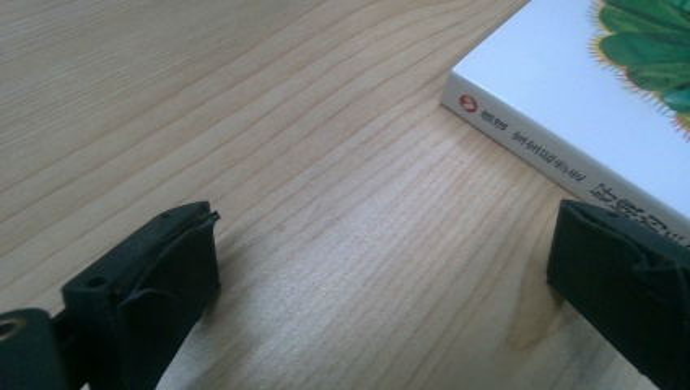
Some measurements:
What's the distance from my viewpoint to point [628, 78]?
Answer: 11 cm.
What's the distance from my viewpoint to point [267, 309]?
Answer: 9 cm.
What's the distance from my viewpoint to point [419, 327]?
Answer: 9 cm.
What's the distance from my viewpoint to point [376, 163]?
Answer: 11 cm.
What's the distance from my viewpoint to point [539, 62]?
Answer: 11 cm.
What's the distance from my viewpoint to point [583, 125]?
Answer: 10 cm.
